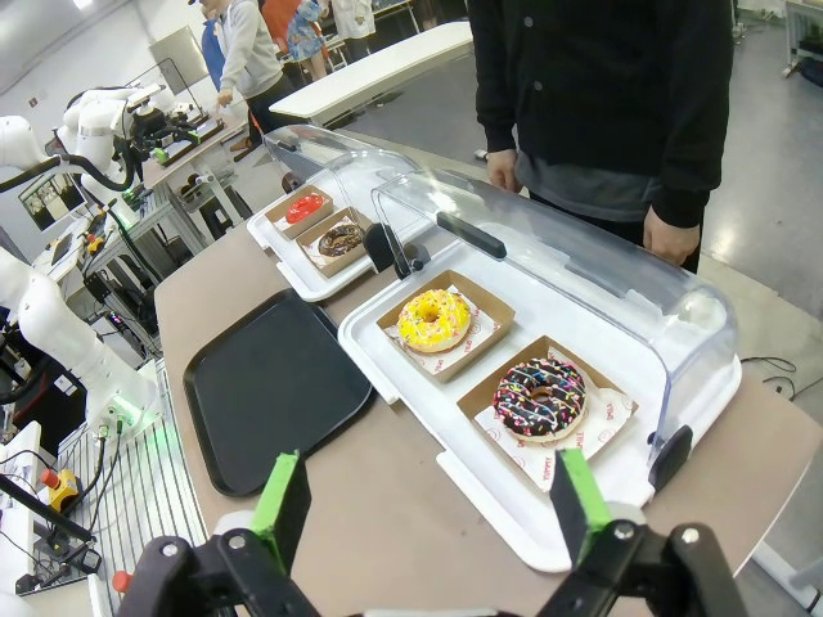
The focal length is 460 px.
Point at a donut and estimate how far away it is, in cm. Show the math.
Position in the image: (538, 401)
Edge pixels: (494, 399), (585, 399)
Size in pixels = 585 - 494 = 91 px
Actual size ≈ 9.2 cm
Depth = focal length × actual size / size in pixels = 460 × 9.2 / 91 = 46.5 cm
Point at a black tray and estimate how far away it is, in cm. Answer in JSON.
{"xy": [273, 386], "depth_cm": 65.5}
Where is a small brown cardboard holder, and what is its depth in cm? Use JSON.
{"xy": [490, 305], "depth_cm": 57.8}
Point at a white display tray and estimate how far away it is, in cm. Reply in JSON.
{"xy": [507, 498], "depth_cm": 41.8}
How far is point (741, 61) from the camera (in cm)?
263.1
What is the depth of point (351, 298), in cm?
72.4
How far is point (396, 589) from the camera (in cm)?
39.3
